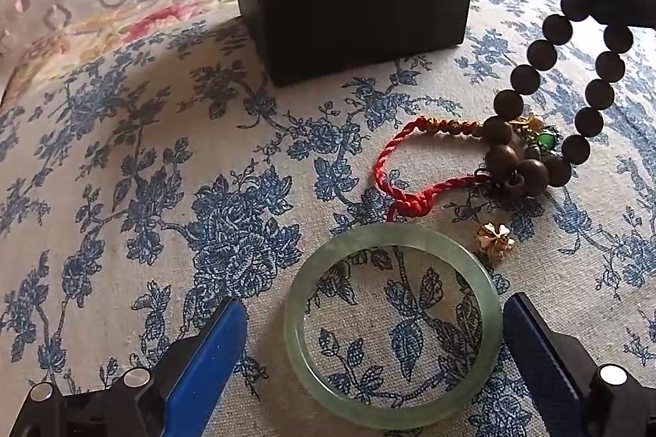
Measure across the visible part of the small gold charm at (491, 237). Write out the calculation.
Physical size: about 1.5 cm
Opposite edges: (481, 225), (506, 255)
Size in the image = sqrt((506 - 481)^2 + (255 - 225)^2) = 39 px
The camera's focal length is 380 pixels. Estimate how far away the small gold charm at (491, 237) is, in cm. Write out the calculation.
Depth = focal length * physical size / size in the image = 380 * 1.5 / 39 = 14.6 cm
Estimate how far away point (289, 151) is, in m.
0.167
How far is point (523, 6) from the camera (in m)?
0.286
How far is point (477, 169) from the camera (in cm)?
16.3
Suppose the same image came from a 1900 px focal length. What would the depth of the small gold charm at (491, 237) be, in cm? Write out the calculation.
Depth = focal length * physical size / size in the image = 1900 * 1.5 / 39 = 73.1 cm
